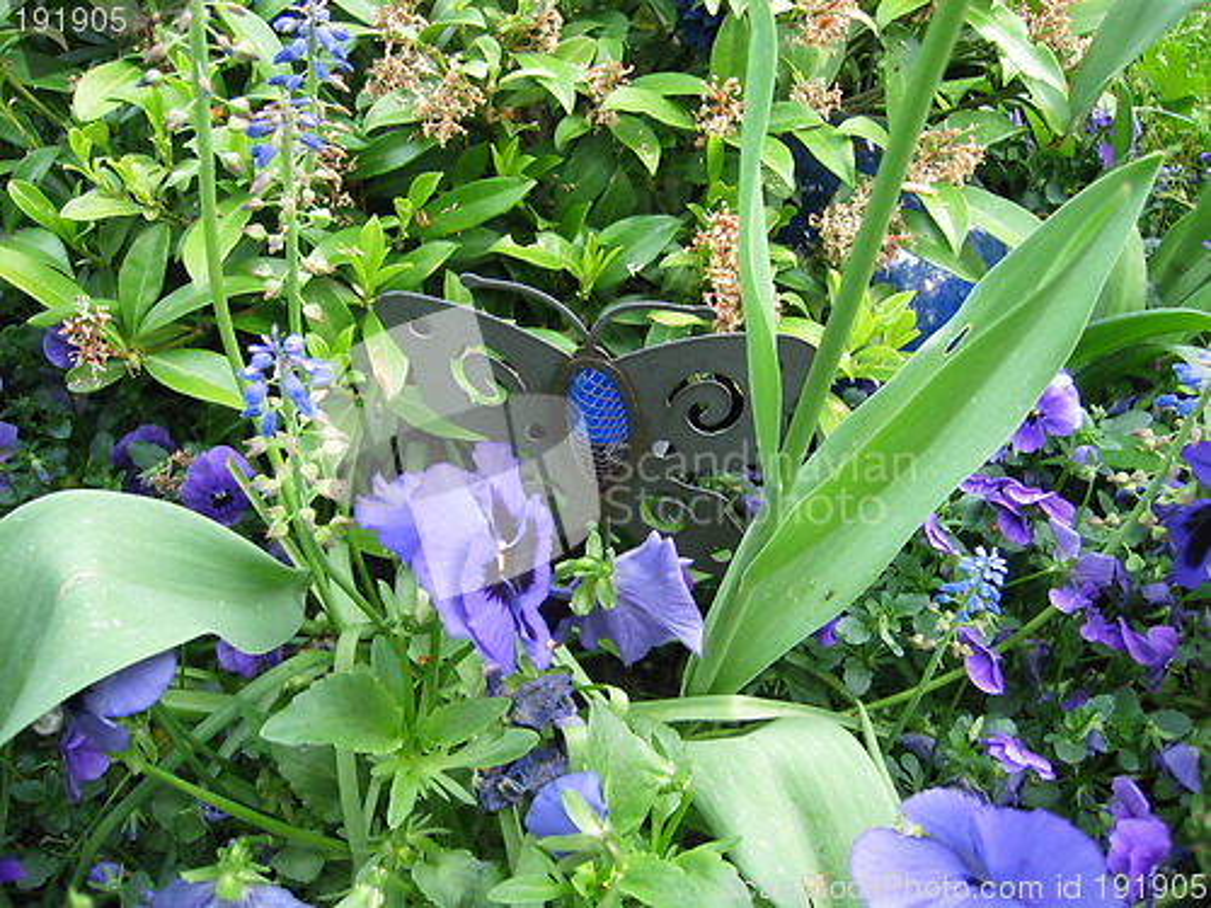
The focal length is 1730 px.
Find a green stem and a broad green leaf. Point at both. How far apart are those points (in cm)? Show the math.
Green stem: at (245, 812), depth ≈ 49.3 cm
Broad green leaf: at (919, 434), depth ≈ 49.3 cm
Offset across the image ≈ 22.0 cm
Depth offset = 49.3 - 49.3 = 0.0 cm
Total distance = √(offset across the image² + depth offset²) = √(22.0² + 0.0²) = 22.0 cm
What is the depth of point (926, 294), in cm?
71.0
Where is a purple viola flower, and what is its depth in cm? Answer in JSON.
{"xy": [473, 550], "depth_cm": 47.1}
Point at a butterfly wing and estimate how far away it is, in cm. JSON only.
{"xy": [696, 441], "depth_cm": 59.8}
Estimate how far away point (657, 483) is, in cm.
60.1
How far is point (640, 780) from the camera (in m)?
0.460
